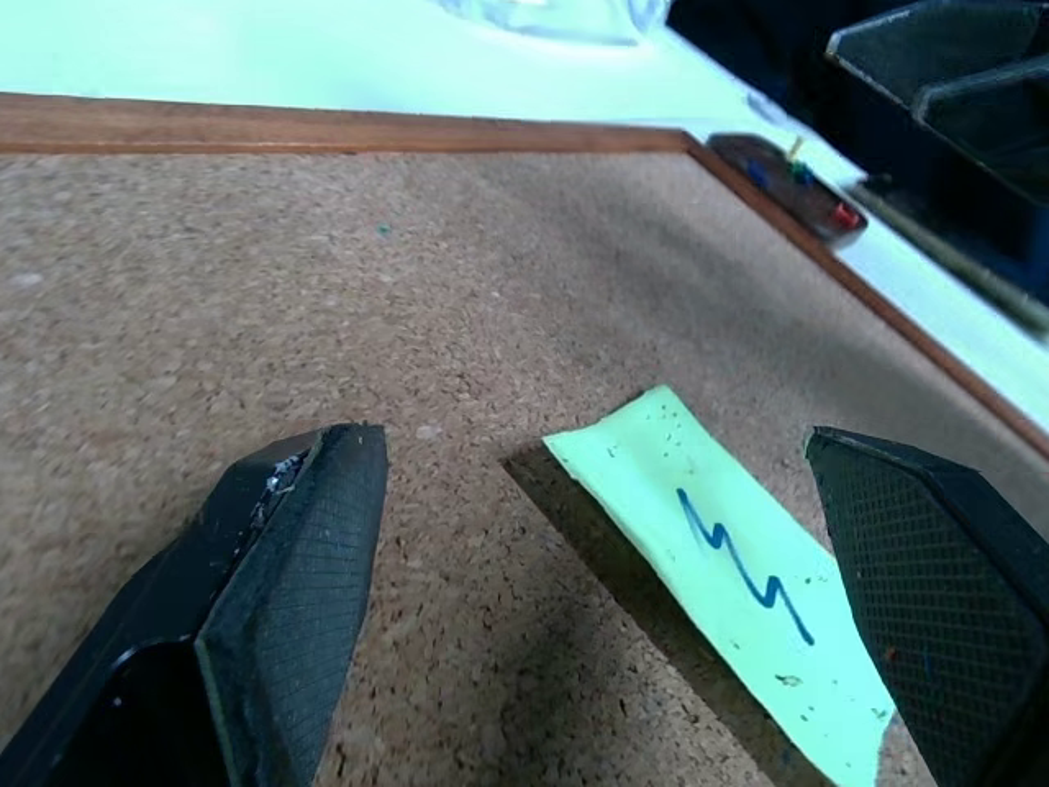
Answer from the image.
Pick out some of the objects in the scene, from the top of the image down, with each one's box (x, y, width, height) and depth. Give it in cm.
1. dark tray with pushpins: [706, 134, 161, 112]; 35.4 cm
2. cork board: [0, 154, 1049, 631]; 11.6 cm
3. green paper strip: [544, 387, 351, 398]; 13.2 cm

